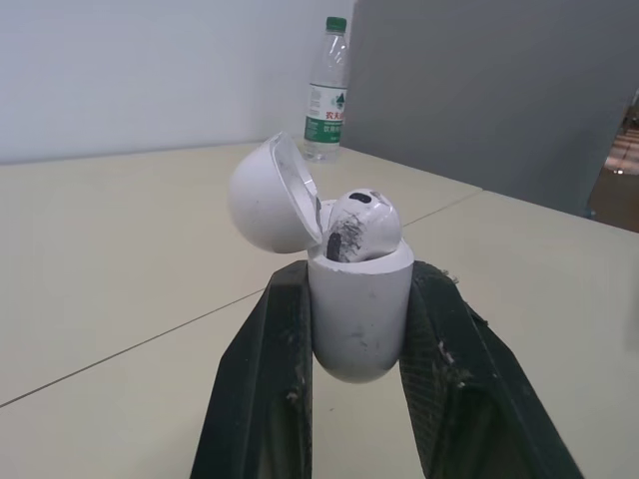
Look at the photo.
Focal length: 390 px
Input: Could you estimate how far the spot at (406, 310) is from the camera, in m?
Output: 0.077 m.
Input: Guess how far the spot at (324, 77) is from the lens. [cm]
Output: 61.0 cm.
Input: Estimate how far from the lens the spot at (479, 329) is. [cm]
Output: 6.6 cm.
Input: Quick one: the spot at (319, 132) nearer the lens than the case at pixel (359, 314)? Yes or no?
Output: No.
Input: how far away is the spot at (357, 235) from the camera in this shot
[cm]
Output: 6.9 cm.
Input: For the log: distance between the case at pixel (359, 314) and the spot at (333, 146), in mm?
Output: 615 mm.
